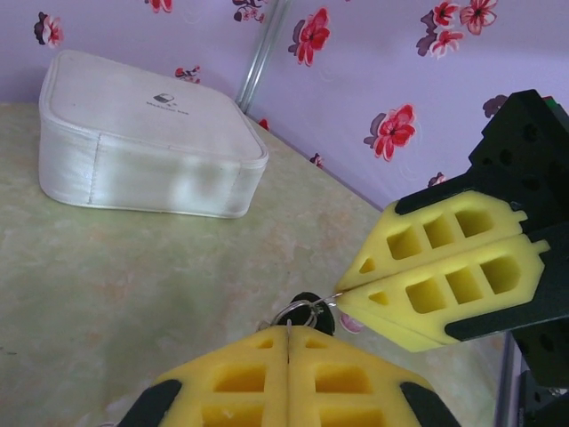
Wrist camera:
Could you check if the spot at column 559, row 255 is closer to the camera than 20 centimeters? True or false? true
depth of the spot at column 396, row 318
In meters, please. approx. 0.112 meters
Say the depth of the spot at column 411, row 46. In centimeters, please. approx. 65.7 centimeters
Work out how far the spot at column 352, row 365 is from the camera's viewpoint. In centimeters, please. approx. 7.1 centimeters
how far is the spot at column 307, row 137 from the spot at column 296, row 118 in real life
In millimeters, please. approx. 52 millimeters
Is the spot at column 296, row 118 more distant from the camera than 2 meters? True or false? false
